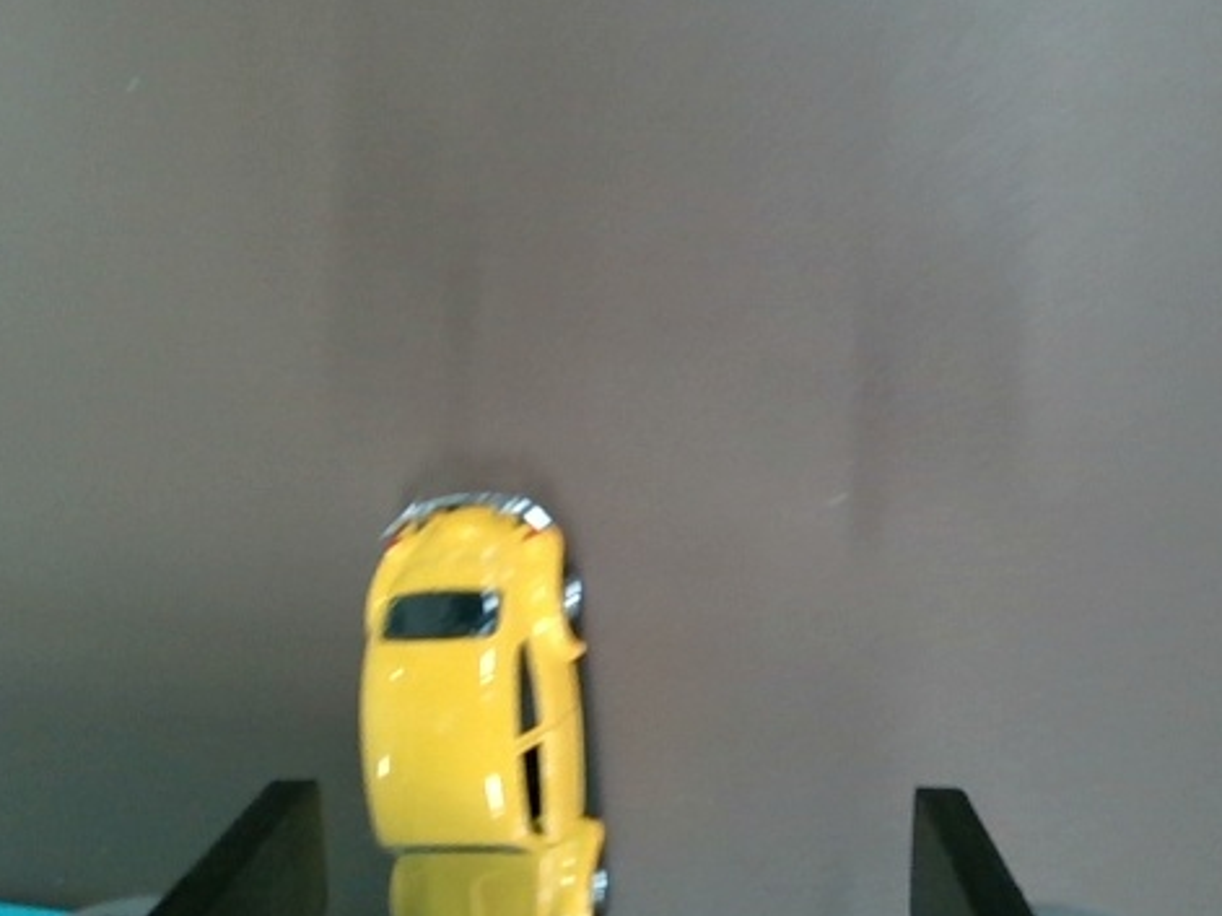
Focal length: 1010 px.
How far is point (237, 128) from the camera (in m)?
0.244
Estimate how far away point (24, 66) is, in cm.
25.1
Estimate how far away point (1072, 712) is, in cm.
22.2
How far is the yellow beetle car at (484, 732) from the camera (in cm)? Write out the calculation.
Actual size ≈ 4.8 cm
Endpoints: (360, 743), (583, 724)
Size in pixels = sqrt((583 - 360)^2 + (743 - 724)^2) = 224 px
Distance from the camera = focal length * actual size / size in pixels = 1010 * 4.8 / 224 = 21.6 cm
